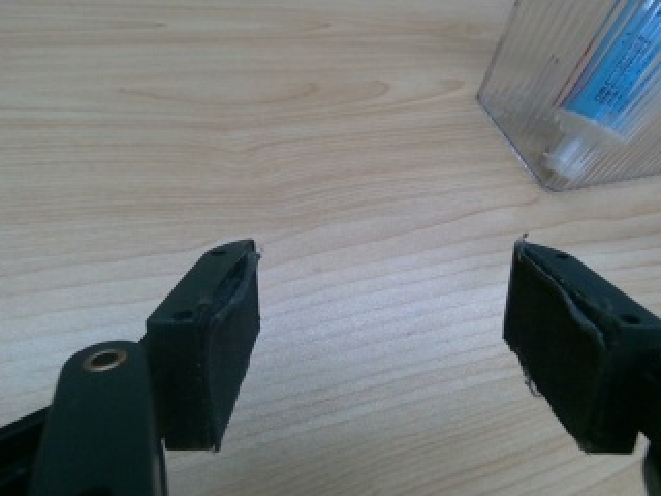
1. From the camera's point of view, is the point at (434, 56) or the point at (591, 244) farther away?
the point at (434, 56)
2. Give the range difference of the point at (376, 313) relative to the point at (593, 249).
approx. -38 millimeters
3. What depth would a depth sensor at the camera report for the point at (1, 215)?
approx. 169 millimeters
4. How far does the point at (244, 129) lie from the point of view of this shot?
approx. 216 millimeters
